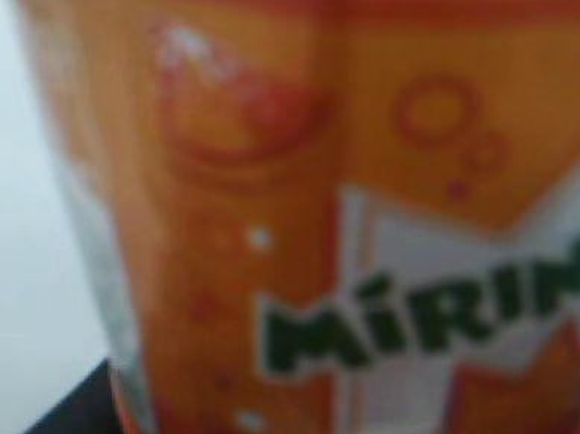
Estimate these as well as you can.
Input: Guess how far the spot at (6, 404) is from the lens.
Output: Around 18.7 centimetres.
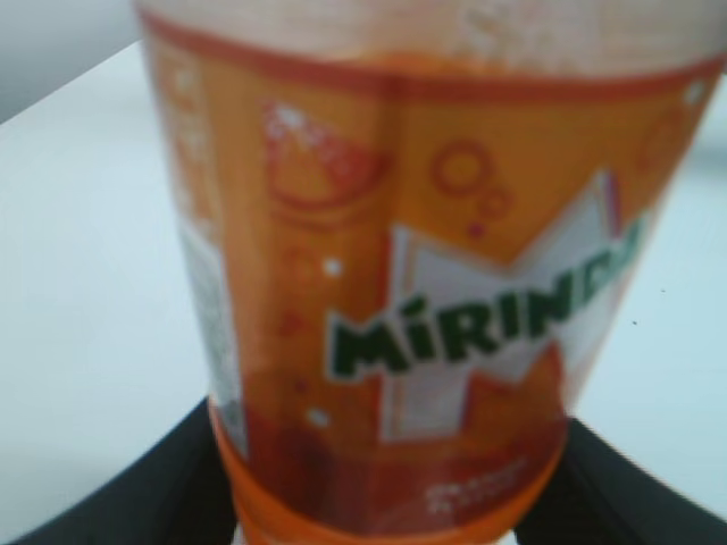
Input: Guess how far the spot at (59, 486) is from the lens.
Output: Around 16.9 centimetres.
